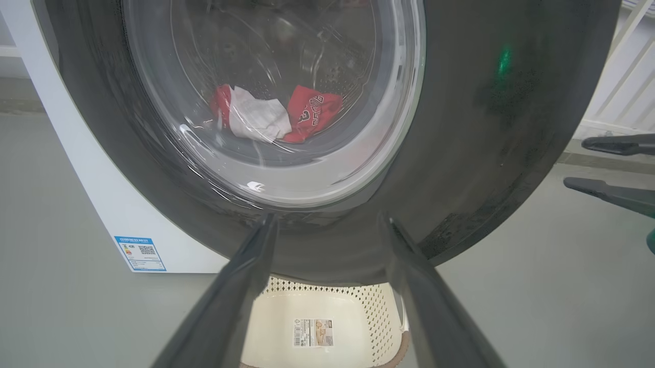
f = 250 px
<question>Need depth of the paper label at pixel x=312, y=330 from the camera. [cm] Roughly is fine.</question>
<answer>About 52 cm from the camera.</answer>
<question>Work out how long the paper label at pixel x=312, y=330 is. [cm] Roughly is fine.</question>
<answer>Looks like 8 cm.</answer>
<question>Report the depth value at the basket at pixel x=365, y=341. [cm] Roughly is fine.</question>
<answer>Approximately 51 cm.</answer>
